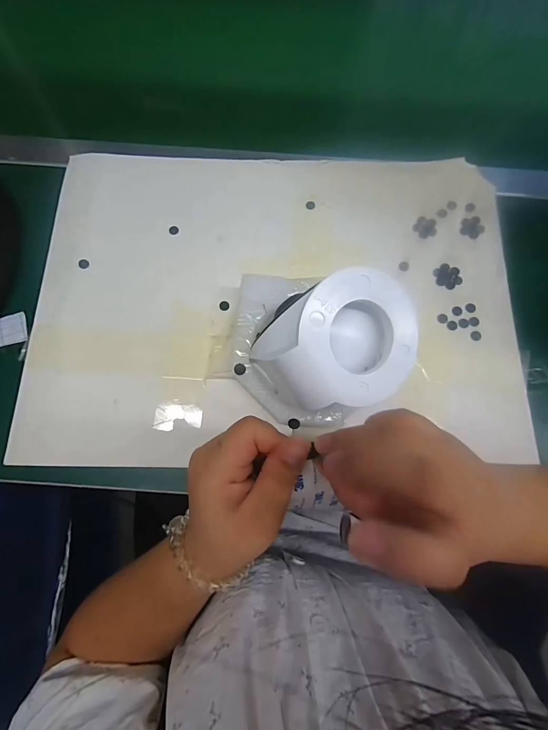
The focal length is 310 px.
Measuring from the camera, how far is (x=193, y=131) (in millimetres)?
997

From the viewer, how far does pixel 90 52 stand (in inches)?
30.44

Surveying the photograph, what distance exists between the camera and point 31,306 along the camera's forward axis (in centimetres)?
32.5

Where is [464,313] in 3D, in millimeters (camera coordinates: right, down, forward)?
(200, -55, 329)

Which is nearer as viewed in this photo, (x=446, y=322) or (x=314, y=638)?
(x=314, y=638)

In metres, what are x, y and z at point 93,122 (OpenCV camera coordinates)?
(-0.489, -0.656, 0.846)

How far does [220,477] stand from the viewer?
0.173 metres

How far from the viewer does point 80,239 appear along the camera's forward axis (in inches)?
13.37

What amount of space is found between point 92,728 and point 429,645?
0.704ft

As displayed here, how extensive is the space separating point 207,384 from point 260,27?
110.9 cm

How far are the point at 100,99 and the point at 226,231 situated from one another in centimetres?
84.4

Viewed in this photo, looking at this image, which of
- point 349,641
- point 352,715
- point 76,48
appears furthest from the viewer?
point 76,48

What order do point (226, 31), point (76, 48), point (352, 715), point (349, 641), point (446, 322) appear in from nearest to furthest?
point (352, 715) → point (349, 641) → point (446, 322) → point (76, 48) → point (226, 31)

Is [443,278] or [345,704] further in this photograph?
[443,278]

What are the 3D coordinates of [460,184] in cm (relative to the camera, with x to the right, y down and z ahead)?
(21.6, -20.9, 36.2)

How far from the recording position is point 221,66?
0.919m

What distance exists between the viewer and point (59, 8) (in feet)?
2.288

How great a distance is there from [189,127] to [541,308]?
1076 mm

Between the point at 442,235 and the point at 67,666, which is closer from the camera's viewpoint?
the point at 67,666

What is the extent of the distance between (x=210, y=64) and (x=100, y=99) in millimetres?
336

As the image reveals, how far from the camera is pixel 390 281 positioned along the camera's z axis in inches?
7.88

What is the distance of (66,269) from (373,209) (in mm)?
344

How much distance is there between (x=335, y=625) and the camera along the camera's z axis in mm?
228
